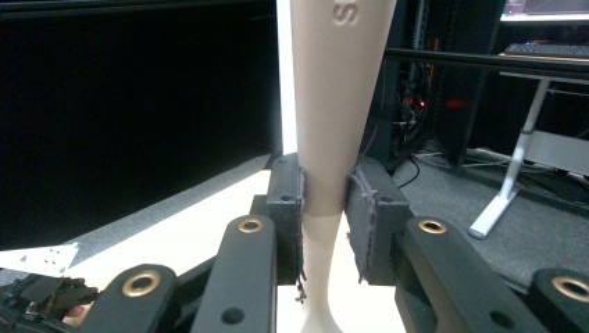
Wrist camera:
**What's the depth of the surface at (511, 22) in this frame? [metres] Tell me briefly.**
1.301 m or so.

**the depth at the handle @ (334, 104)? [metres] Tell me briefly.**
About 0.074 m.

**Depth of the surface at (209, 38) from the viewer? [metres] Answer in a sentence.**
That's 1.450 m.

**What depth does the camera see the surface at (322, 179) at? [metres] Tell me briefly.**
0.090 m.

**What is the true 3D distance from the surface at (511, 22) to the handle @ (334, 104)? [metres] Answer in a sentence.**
My estimate is 1.659 m.

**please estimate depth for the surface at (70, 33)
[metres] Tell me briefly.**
Looks like 1.077 m.

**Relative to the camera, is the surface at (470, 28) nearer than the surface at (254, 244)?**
No.

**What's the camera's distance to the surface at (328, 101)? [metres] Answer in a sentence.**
The surface at (328, 101) sits about 0.074 m away.

